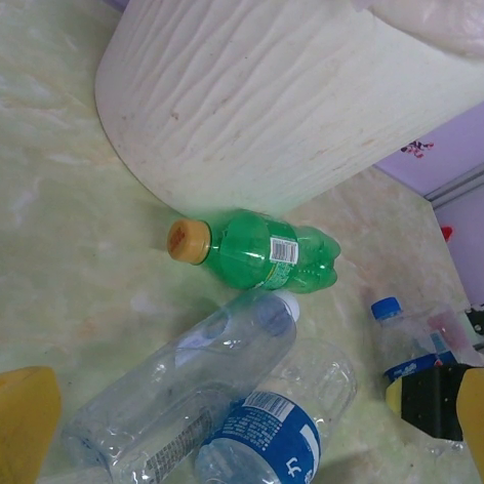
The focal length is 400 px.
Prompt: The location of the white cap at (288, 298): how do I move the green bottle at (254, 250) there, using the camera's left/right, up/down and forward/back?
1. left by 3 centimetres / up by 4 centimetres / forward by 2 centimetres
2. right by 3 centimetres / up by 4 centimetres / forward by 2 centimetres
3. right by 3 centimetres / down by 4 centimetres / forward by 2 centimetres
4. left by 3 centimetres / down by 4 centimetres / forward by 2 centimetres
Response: 3.

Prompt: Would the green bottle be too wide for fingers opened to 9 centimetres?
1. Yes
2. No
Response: 2.

